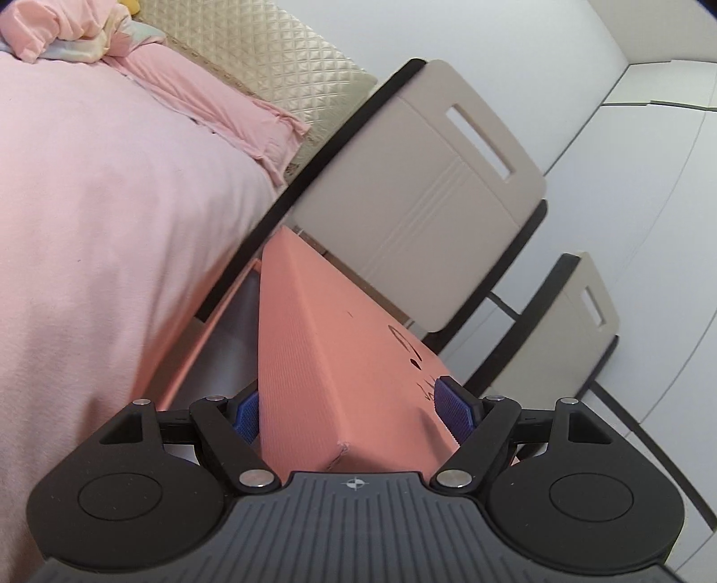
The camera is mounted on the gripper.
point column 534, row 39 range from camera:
109.9 centimeters
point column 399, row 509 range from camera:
5.1 centimeters
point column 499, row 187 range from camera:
47.3 centimeters
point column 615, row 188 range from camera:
94.9 centimeters
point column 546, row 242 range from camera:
113.4 centimeters
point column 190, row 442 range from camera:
8.5 centimeters
